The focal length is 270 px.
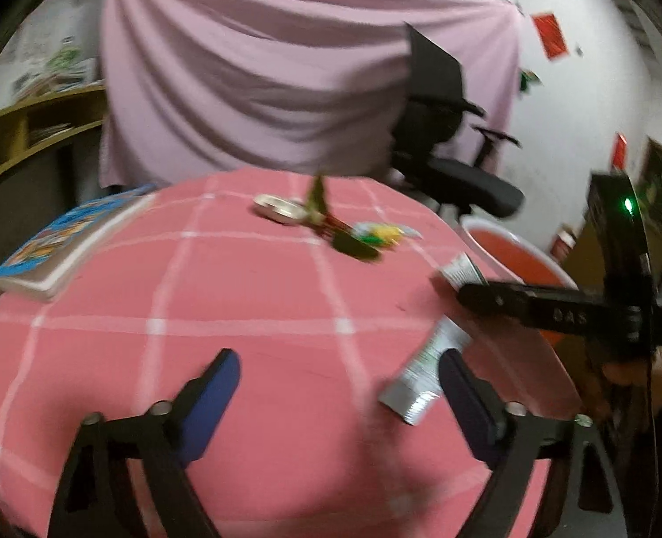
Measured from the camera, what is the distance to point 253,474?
0.278ft

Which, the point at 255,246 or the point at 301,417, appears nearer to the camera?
the point at 301,417

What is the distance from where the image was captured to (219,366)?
89mm

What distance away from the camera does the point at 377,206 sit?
352mm

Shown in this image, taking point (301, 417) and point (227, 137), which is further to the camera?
point (227, 137)

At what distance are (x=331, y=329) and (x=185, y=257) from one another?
12.4 cm

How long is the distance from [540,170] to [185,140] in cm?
202.7

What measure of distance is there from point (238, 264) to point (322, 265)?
0.208 feet

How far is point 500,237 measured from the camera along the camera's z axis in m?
0.465

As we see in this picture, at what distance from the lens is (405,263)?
239mm

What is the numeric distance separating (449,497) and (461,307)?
0.148m

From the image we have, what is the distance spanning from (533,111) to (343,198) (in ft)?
5.349

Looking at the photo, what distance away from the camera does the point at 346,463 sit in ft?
0.314

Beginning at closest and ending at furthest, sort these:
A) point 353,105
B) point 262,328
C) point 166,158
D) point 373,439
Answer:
point 373,439
point 262,328
point 166,158
point 353,105

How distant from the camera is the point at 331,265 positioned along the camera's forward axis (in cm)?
21.1

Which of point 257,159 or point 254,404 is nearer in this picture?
point 254,404

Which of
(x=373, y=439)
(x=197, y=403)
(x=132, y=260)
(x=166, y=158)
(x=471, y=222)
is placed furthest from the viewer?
(x=166, y=158)

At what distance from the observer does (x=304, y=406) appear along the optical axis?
11.6cm

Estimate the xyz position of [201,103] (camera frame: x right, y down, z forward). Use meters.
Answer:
(-0.462, -0.593, 0.754)

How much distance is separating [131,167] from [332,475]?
1123 millimetres

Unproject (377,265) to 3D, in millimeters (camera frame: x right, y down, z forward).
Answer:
(39, -3, 226)

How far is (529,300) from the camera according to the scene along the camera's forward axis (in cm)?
12.0

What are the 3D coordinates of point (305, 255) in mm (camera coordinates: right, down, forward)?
(-20, -10, 215)
